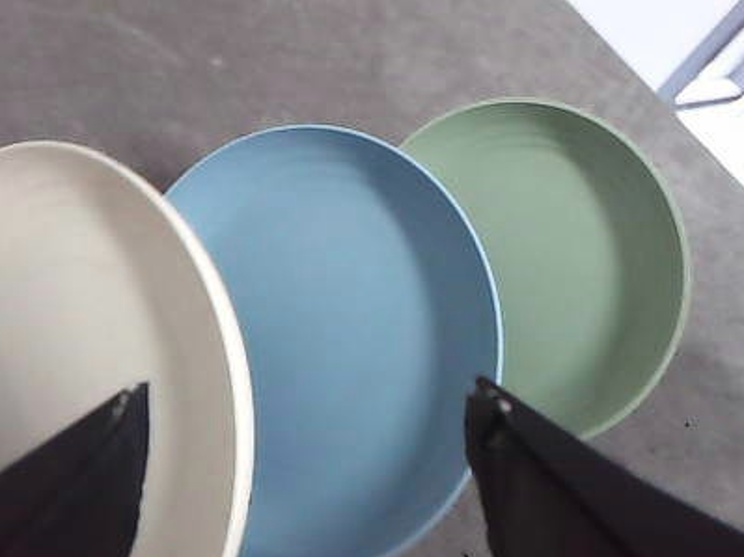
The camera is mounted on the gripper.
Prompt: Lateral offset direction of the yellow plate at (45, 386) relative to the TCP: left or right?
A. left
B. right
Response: A.

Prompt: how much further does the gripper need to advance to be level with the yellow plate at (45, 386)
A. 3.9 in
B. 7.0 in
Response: B.

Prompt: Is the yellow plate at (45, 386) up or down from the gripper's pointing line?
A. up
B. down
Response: B.

